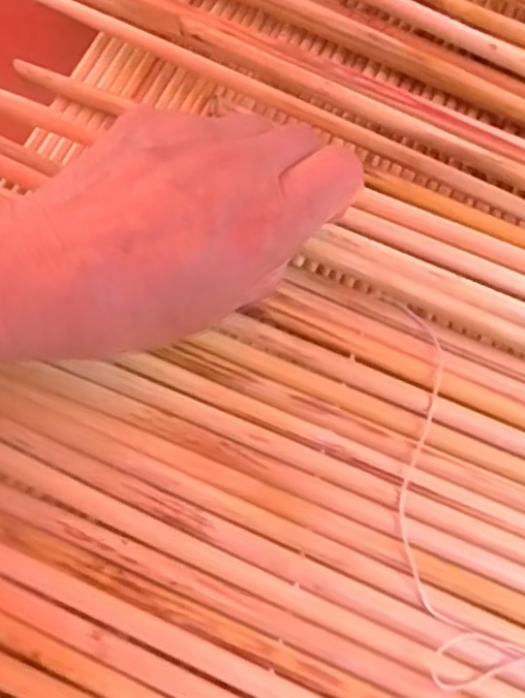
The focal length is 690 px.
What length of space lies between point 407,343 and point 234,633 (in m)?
0.122

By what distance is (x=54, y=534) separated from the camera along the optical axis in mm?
268

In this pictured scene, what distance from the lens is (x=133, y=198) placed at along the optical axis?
22.1 cm

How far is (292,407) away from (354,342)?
3.6 centimetres

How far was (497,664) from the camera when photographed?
279mm

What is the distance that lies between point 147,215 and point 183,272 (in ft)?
0.071

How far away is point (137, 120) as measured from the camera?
9.24 inches

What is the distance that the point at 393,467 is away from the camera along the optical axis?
0.288 meters

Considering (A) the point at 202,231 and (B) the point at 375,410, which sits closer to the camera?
(A) the point at 202,231

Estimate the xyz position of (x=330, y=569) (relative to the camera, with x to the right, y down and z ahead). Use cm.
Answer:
(2.1, 7.3, 28.0)

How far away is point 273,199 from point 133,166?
48mm

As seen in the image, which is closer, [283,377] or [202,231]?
[202,231]

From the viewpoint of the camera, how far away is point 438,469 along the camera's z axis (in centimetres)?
28.9

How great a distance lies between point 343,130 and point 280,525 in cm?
16.7

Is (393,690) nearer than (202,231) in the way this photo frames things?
No

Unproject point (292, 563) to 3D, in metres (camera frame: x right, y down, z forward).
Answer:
(0.008, 0.071, 0.279)

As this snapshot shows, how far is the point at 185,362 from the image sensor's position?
28.1 centimetres

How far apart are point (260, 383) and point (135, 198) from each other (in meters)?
0.096

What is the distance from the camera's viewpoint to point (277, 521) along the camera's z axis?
28.1 centimetres

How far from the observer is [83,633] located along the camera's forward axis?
0.265 meters

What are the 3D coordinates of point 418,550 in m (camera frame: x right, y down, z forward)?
(0.052, 0.066, 0.285)
